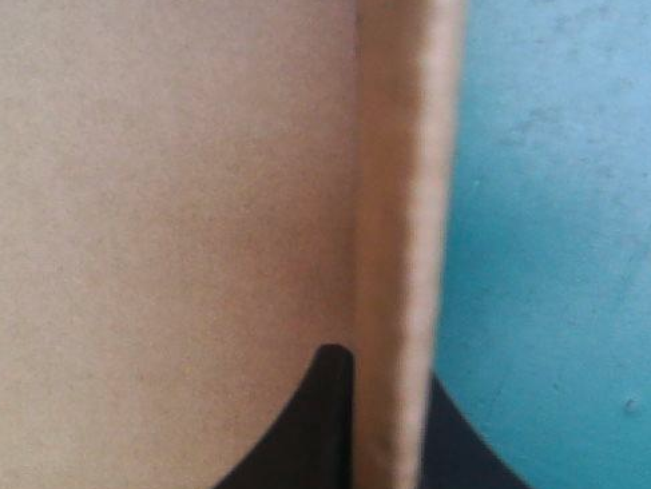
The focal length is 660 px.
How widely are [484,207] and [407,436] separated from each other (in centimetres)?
7.6

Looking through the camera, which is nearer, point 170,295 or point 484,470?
point 484,470

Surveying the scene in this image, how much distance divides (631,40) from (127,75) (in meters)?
0.11

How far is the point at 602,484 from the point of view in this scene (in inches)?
6.60

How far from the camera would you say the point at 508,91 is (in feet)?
0.47

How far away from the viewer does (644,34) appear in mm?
136

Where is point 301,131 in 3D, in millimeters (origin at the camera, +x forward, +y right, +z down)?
(140, -5, -24)

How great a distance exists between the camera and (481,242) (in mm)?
153

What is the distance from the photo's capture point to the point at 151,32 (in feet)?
0.45

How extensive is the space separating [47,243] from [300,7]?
0.257ft

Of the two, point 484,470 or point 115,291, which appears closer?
point 484,470

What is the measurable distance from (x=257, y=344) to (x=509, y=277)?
6.2 centimetres

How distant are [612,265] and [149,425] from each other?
119mm

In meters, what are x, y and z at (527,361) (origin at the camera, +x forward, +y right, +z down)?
(0.161, 0.049, 0.029)

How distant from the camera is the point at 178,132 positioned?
0.14 meters

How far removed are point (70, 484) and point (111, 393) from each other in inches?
1.19

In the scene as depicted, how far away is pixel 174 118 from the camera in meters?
0.14

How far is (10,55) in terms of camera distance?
0.14 metres

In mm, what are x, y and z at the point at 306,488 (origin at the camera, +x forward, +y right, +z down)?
(76, -2, 27)

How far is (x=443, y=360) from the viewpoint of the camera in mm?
163

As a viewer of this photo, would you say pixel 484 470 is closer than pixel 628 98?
Yes
